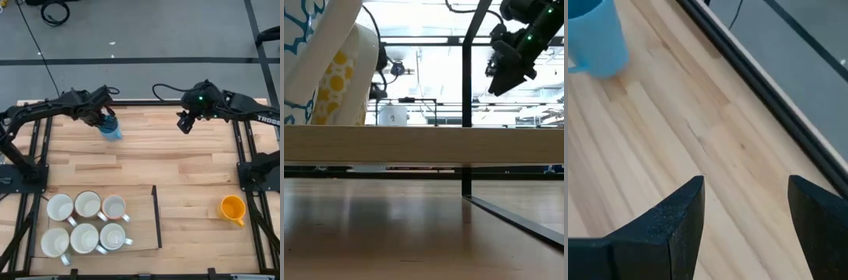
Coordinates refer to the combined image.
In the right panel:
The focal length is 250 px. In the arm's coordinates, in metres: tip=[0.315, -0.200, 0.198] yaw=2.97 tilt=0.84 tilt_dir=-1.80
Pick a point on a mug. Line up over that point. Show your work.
Mug: at (580, 35)
Going straight down, the gripper lands at: (725, 238)
Offset right in the image ≈ -0.162 m
Offset up in the image ≈ 0.188 m
Image right, in the arm's axes = (cos(yaw), sin(yaw)) = (cos(2.97), sin(2.97)) = (-0.985, 0.171)
Image up, in the arm's axes = (-sin(yaw), cos(yaw)) = (-0.171, -0.985)
Move = offset right · image right + offset up · image up = -0.162 · (-0.985, 0.171) + 0.188 · (-0.171, -0.985) = (0.127, -0.213) m
Target = tip + move = (0.315, -0.200) + (0.127, -0.213) = (0.442, -0.413) m
Length of the move = √(0.127² + (-0.213)²) = 0.248 m
Lined up to begin with (within 0.02 m)? 0.248 ≥ 0.02, so no
